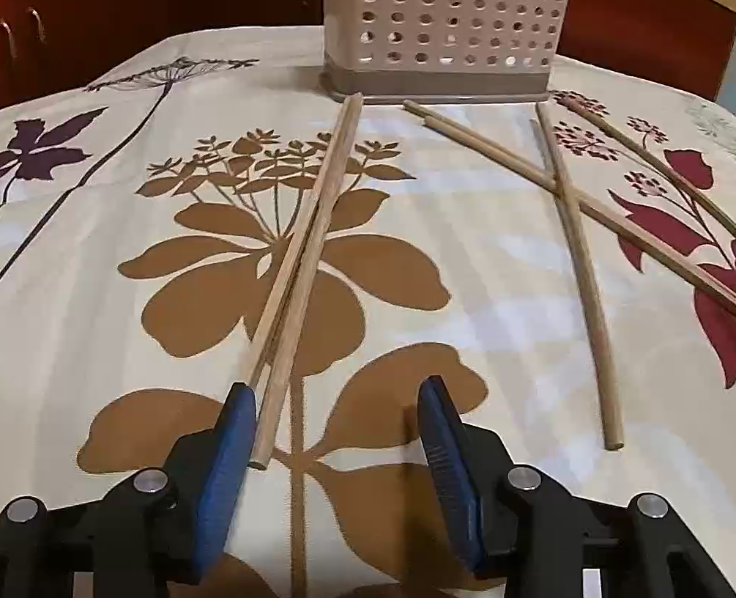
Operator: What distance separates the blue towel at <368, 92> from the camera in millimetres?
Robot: Blue towel not found
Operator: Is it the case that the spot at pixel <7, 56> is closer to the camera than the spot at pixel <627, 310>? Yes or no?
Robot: No
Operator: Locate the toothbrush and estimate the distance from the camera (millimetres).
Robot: No toothbrush visible
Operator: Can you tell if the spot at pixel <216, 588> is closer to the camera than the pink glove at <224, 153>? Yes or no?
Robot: Pink glove not visible
